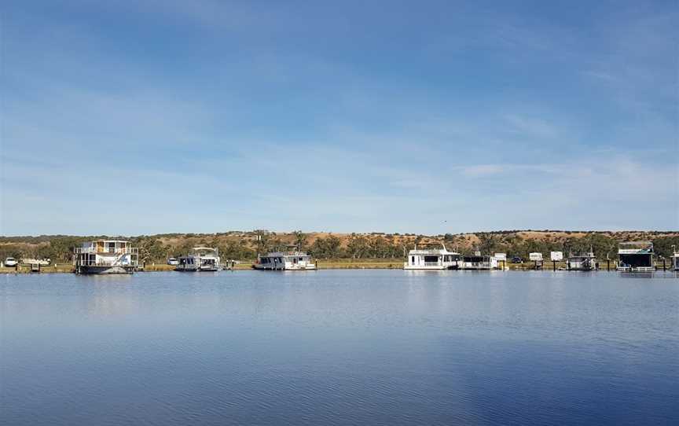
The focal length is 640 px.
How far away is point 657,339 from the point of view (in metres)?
31.5

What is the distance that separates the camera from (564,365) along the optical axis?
25.3m

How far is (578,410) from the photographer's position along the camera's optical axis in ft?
62.0

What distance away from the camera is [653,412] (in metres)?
18.7

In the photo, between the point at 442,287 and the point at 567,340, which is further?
the point at 442,287

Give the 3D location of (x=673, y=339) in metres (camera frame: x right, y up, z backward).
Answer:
(16.34, -6.18, -31.50)

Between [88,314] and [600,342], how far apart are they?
107ft

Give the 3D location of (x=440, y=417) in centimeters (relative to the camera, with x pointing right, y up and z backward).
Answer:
(286, -580, -1823)

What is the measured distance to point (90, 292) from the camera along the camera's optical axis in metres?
64.7

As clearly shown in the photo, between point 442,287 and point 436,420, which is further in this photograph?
point 442,287

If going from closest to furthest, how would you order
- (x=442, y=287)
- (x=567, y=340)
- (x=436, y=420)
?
(x=436, y=420) < (x=567, y=340) < (x=442, y=287)

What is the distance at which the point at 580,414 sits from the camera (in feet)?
60.6

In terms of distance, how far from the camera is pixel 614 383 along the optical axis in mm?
22172

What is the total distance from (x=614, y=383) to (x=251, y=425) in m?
12.7

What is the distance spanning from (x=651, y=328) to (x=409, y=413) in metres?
22.8

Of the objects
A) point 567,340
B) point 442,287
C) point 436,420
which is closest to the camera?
point 436,420

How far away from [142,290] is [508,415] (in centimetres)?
5657

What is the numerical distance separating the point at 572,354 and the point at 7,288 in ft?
209

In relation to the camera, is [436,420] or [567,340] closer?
[436,420]

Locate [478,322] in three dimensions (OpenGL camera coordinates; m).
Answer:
(8.43, -6.63, -38.88)

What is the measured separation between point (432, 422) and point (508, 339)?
49.7 feet

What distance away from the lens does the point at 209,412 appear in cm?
1892

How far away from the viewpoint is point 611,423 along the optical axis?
57.8ft
